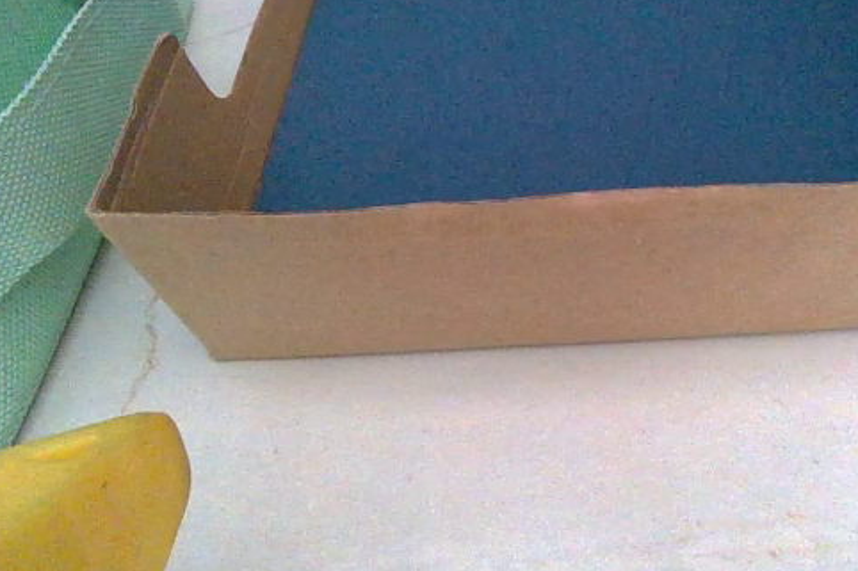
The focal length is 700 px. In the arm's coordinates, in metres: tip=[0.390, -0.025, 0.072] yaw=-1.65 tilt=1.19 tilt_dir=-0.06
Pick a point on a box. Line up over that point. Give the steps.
Box: pixel (590, 267)
Where the gripper would land: (551, 565)
Gap right in the image: about 0.010 m
Gap up in the image: about 0.044 m
Image right, in the arm's axes = (cos(yaw), sin(yaw)) = (cos(-1.65), sin(-1.65)) = (-0.079, -0.997)
Image up, in the arm's axes = (-sin(yaw), cos(yaw)) = (0.997, -0.079)
Move = gap right * image right + gap up * image up = 0.010 * (-0.079, -0.997) + 0.044 * (0.997, -0.079) = (0.043, -0.013) m
Goal = tip + move = (0.390, -0.025) + (0.043, -0.013) = (0.433, -0.038) m
Distance to move = sqrt(0.043^2 + (-0.013)^2) = 0.045 m
Lined up already (within 0.02 m)? 0.045 >= 0.02, so no
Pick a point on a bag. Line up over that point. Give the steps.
Bag: pixel (22, 189)
Where the gripper would land: (551, 565)
Gap right in the image: about -0.113 m
Gap up in the image: about 0.065 m
Image right, in the arm's axes = (cos(yaw), sin(yaw)) = (cos(-1.65), sin(-1.65)) = (-0.079, -0.997)
Image up, in the arm's axes = (-sin(yaw), cos(yaw)) = (0.997, -0.079)
Move = gap right * image right + gap up * image up = -0.113 * (-0.079, -0.997) + 0.065 * (0.997, -0.079) = (0.074, 0.108) m
Goal = tip + move = (0.390, -0.025) + (0.074, 0.108) = (0.464, 0.083) m
Distance to move = sqrt(0.074^2 + 0.108^2) = 0.131 m
Lined up already (within 0.02 m)? 0.131 >= 0.02, so no
